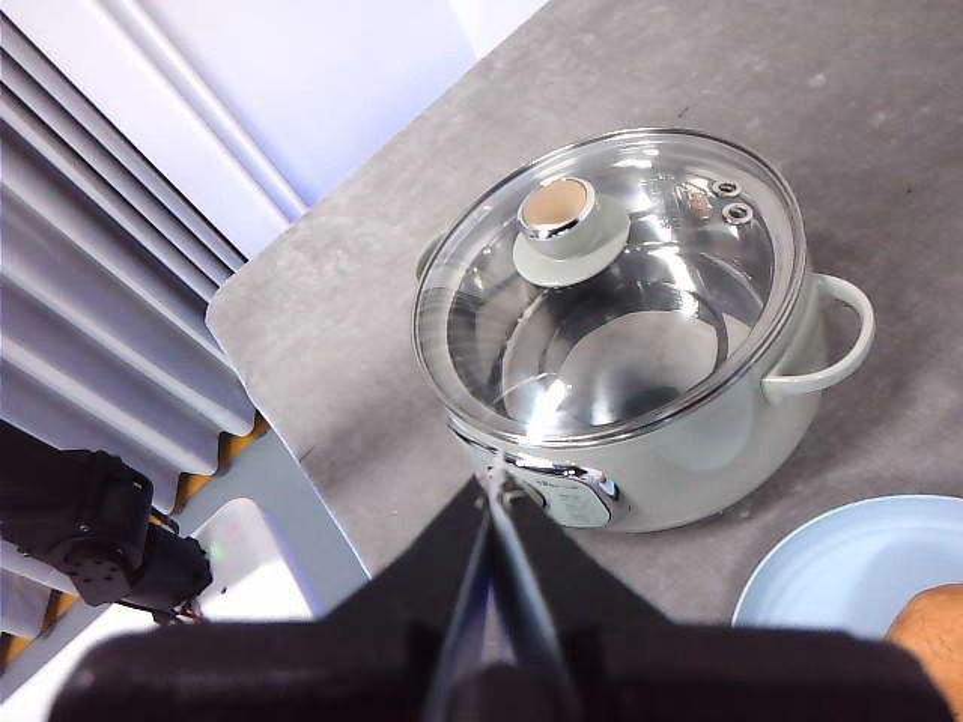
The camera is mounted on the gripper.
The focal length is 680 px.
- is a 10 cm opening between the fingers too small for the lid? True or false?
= true
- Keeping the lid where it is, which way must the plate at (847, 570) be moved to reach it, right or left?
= left
